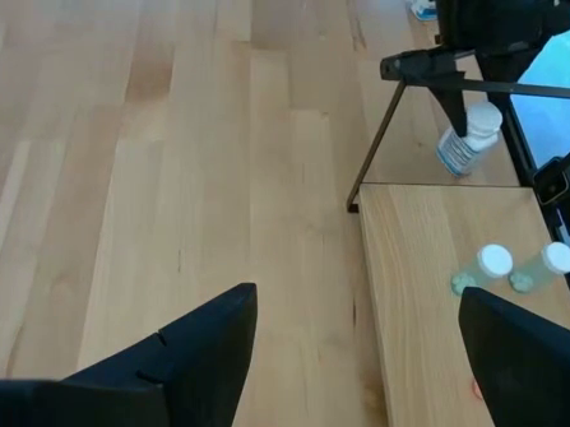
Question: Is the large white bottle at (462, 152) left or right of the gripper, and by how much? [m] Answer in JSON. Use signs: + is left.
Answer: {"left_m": -0.148}

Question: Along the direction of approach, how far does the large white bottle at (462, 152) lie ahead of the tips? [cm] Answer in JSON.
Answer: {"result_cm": 37.7}

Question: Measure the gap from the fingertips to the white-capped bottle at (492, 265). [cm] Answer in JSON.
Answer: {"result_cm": 24.5}

